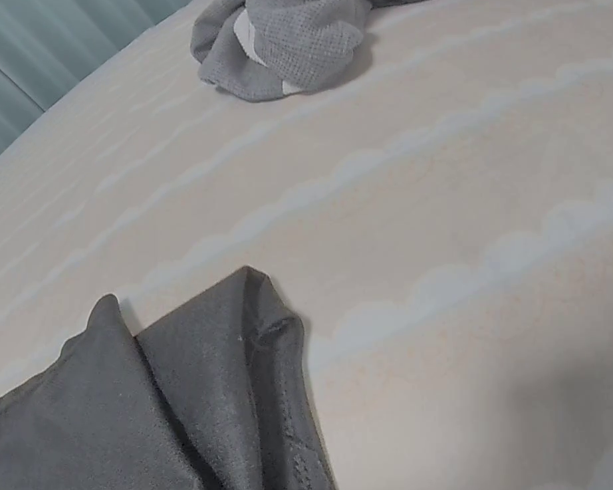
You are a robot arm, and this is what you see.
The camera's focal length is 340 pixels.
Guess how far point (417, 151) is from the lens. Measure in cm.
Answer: 17.3 cm
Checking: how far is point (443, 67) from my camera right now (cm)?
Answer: 21.6 cm
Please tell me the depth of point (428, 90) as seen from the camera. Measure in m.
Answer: 0.204 m
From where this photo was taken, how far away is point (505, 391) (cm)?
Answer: 9.7 cm
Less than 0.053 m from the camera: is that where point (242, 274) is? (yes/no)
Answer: no
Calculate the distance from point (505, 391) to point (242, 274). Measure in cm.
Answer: 9.6 cm
